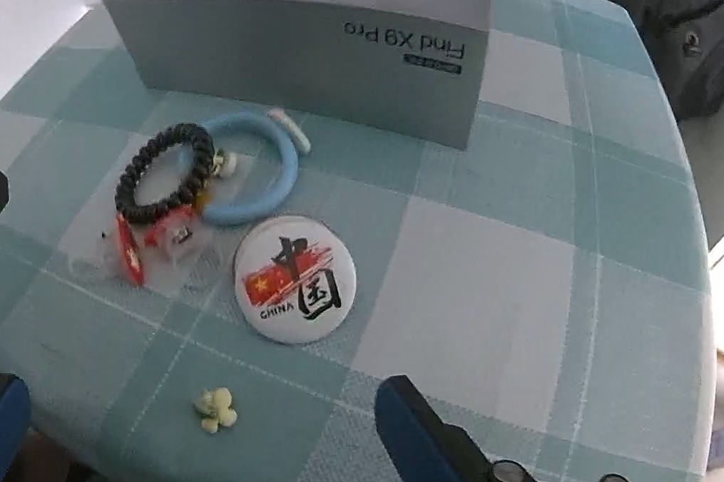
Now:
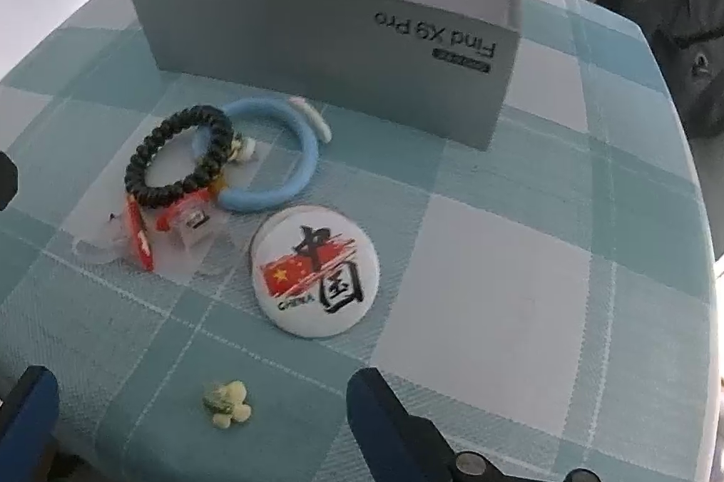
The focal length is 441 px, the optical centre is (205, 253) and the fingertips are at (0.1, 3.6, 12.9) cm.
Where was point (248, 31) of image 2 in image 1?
[226, 48]
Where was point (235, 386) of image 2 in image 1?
[220, 392]
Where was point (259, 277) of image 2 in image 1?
[241, 287]
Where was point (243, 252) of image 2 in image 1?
[227, 264]
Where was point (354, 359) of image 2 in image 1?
[335, 362]
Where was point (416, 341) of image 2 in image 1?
[398, 344]
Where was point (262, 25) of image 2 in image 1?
[240, 41]
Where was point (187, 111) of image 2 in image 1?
[171, 130]
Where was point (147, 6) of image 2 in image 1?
[129, 28]
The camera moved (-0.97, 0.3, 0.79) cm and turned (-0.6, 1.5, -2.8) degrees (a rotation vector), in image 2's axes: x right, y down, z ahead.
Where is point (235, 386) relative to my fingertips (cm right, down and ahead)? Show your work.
Same point in image 1: (220, 392)
Lens distortion: small
Corrected for the turn = (220, 392) rotated by (0.6, -1.5, 2.8) degrees = (202, 387)
Shift in x = 202 − 235 = -33 px
Pixels from centre = 202 − 205 = -3 px
Depth = (focal length × move right − pixels from centre × move ahead) ÷ shift = (441 × (-0.97) − (-3) × 0.79) ÷ (-33) = (-427.77 − (-2.37)) ÷ (-33) = -425.4 ÷ (-33) = 12.9 cm
Right of the camera = (x − centre x) × depth ÷ focal length = (235 − 205) × 12.9 ÷ 441 = 0.9 cm
Down from the camera = (y − centre y) × depth ÷ focal length = (386 − 253) × 12.9 ÷ 441 = 3.9 cm
Offset = (right, down, depth) − fingertips = (0.9, 3.9, 12.9) − (0.1, 3.6, 12.9) = (0.8, 0.3, 0.0) cm
If I closed now, would that point be between the fingertips? yes
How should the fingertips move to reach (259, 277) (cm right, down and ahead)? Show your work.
Same point in image 1: (241, 287)
Lens distortion: small
Corrected for the turn = (241, 287) rotated by (0.6, -1.5, 2.8) degrees = (228, 284)
Shift in x = 228 − 259 = -31 px
Pixels from centre = 228 − 205 = 23 px
Depth = (focal length × move right − pixels from centre × move ahead) ÷ shift = (441 × (-0.97) − 23 × 0.79) ÷ (-31) = (-427.77 − 18.17) ÷ (-31) = -445.94 ÷ (-31) = 14.4 cm
Right of the camera = (x − centre x) × depth ÷ focal length = (259 − 205) × 14.4 ÷ 441 = 1.8 cm
Down from the camera = (y − centre y) × depth ÷ focal length = (277 − 253) × 14.4 ÷ 441 = 0.8 cm
Offset = (right, down, depth) − fingertips = (1.8, 0.8, 14.4) − (0.1, 3.6, 12.9) = (1.7, -2.8, 1.5) cm
If I closed now, would that point be between the fingertips? no
